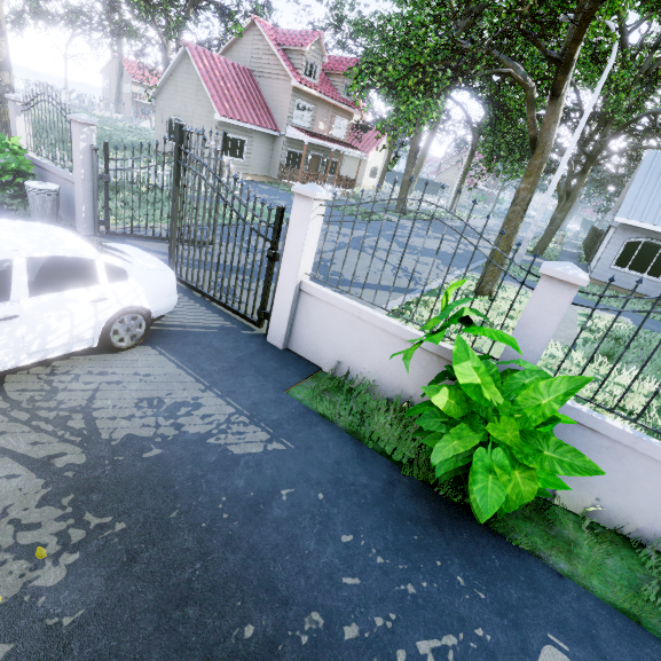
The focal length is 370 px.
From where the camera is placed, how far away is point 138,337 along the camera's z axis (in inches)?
200

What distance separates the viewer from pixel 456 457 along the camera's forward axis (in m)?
3.41

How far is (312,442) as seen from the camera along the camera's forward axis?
436 centimetres

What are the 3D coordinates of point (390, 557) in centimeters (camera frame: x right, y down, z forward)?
(53, 202, 335)

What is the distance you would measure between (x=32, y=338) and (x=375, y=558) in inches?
165

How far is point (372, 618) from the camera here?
2.88m

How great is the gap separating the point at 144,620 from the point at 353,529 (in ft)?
5.85

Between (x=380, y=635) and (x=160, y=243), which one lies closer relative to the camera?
(x=380, y=635)

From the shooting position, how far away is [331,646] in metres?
2.65

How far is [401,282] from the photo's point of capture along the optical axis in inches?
454

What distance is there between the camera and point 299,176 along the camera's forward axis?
24.5 m

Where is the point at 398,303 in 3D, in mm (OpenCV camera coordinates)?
(1740, -730, 9554)

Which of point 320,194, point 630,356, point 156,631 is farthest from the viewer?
point 630,356

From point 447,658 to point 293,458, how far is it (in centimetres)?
205

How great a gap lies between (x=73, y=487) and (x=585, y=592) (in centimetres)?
473

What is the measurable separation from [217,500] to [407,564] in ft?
5.91

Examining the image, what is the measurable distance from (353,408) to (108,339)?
10.9 feet

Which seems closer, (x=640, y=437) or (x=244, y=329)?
(x=640, y=437)

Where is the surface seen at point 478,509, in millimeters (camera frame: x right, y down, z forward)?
(1302, 1574, 3341)

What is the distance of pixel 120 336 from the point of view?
4.84 meters

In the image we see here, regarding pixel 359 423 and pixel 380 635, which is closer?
pixel 380 635

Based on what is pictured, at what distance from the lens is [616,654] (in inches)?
123

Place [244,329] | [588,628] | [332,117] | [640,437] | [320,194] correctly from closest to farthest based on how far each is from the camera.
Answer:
1. [588,628]
2. [640,437]
3. [320,194]
4. [244,329]
5. [332,117]
